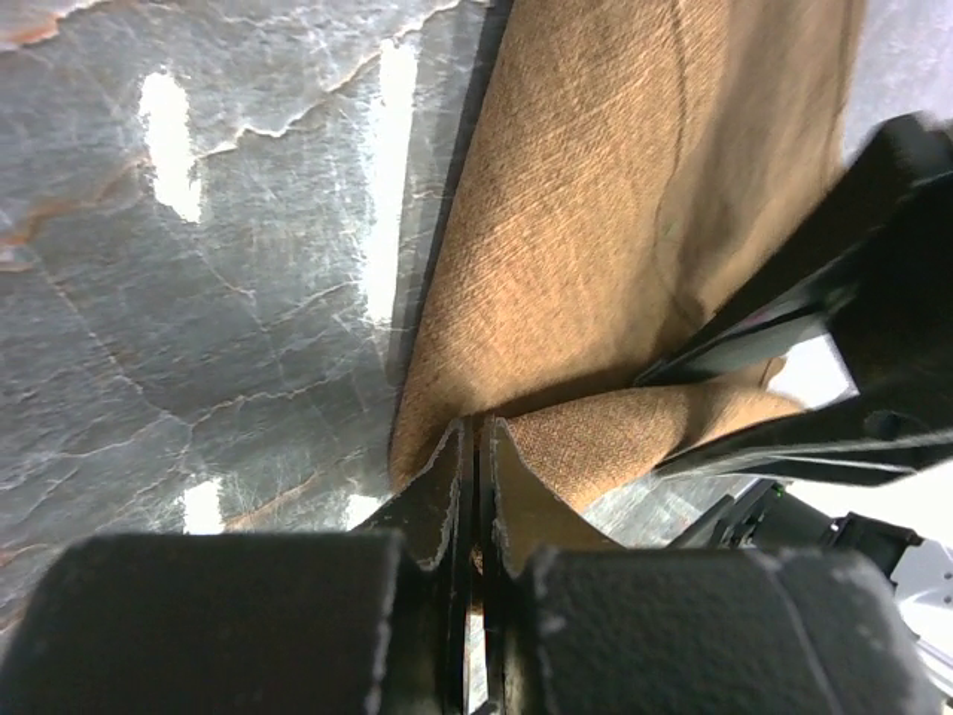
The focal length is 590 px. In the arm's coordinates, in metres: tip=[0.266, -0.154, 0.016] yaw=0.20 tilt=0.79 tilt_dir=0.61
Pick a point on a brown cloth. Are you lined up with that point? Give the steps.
Brown cloth: at (657, 140)
Going straight down, the gripper lands at: (451, 413)
Error right in the image ≈ 0.072 m
Error up in the image ≈ 0.059 m
Image right, in the arm's axes = (cos(yaw), sin(yaw)) = (cos(0.20), sin(0.20)) = (0.980, 0.199)
Image up, in the arm's axes = (-sin(yaw), cos(yaw)) = (-0.199, 0.980)
Move = error right * image right + error up * image up = 0.072 * (0.980, 0.199) + 0.059 * (-0.199, 0.980) = (0.059, 0.072) m
Target = tip + move = (0.266, -0.154) + (0.059, 0.072) = (0.325, -0.082) m
Length of the move = sqrt(0.059^2 + 0.072^2) = 0.093 m
Lined up (within 0.02 m)? 0.093 >= 0.02, so no
